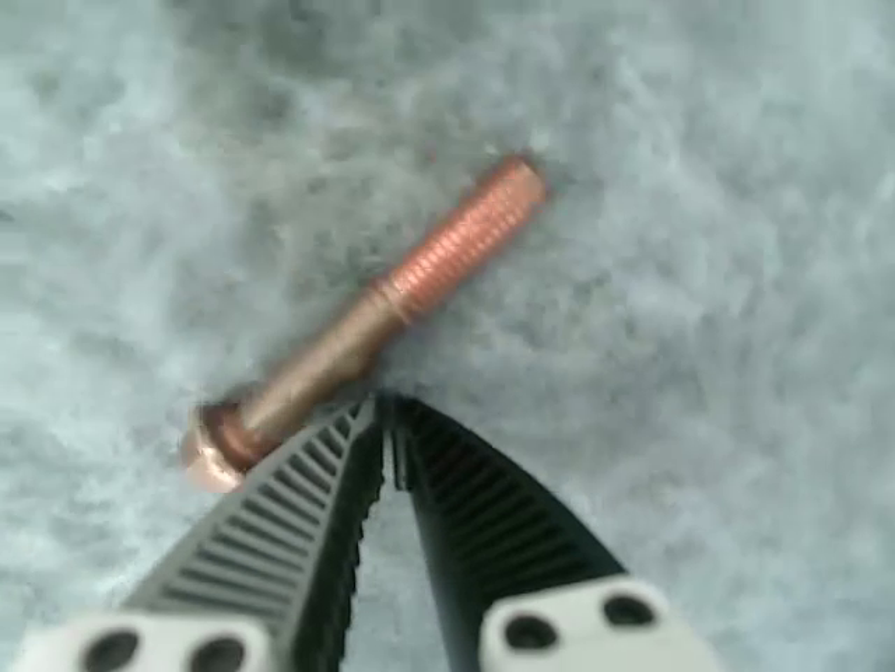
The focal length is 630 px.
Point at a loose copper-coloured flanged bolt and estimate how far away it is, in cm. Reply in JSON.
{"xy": [371, 315], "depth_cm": 10.5}
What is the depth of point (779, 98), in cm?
9.6
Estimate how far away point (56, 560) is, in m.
0.130
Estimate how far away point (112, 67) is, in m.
0.091
